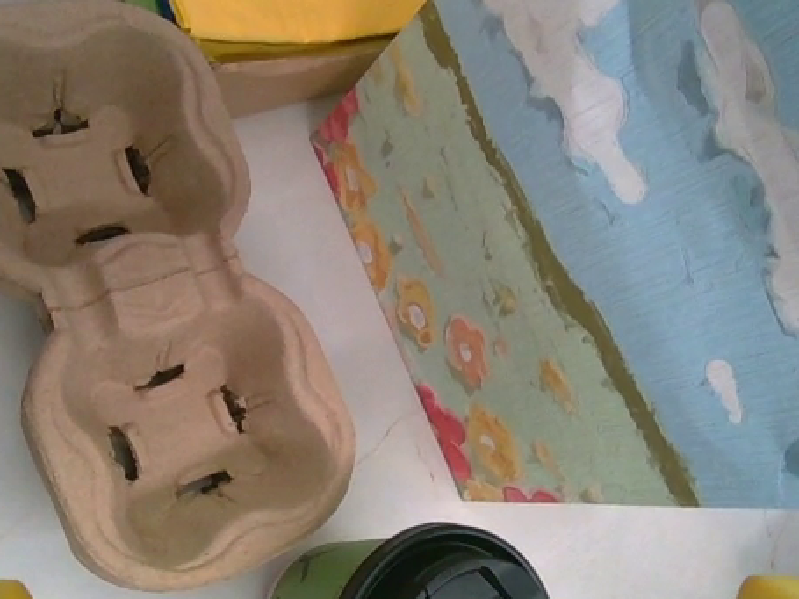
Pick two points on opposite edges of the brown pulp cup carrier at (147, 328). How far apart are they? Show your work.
Real size ≈ 21.2 cm
Endpoints: (17, 3), (245, 570)
Apparent size = √((245 − 17)² + (570 − 3)²) = 611 px
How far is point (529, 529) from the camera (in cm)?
38.6
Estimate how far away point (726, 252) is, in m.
0.177
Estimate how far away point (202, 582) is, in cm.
23.6
